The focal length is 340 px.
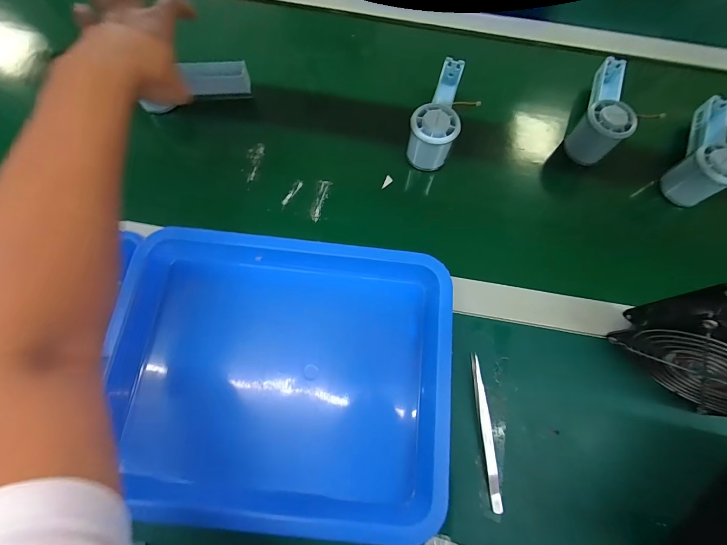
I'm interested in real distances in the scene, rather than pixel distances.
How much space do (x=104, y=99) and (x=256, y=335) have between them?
0.977 feet

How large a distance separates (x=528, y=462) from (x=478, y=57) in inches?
31.73

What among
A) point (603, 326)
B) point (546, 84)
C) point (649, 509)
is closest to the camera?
point (649, 509)

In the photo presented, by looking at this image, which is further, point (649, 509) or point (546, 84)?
point (546, 84)

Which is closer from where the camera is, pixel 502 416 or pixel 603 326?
pixel 502 416

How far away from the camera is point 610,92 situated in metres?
0.478

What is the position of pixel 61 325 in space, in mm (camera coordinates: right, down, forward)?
(-189, 33, 211)

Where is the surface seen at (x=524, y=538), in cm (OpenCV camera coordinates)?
(14.8, 24.4, 30.3)

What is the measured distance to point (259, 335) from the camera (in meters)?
0.455

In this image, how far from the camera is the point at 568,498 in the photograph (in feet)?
1.062

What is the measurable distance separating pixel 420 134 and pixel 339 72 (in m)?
0.548

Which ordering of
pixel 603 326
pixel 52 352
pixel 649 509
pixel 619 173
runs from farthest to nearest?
pixel 619 173 > pixel 603 326 > pixel 649 509 > pixel 52 352

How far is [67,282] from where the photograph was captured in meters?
0.222

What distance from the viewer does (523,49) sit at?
0.706m

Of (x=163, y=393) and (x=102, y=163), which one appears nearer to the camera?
(x=102, y=163)

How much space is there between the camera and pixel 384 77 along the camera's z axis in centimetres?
81.8

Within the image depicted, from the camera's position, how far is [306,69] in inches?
32.14

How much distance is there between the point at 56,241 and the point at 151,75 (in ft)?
0.542

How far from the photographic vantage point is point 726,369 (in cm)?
28.0

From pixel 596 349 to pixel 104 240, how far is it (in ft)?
1.562

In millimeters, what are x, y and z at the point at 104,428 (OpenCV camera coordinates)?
(-162, 98, 210)

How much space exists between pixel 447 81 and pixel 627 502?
522mm

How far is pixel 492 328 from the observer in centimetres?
36.5
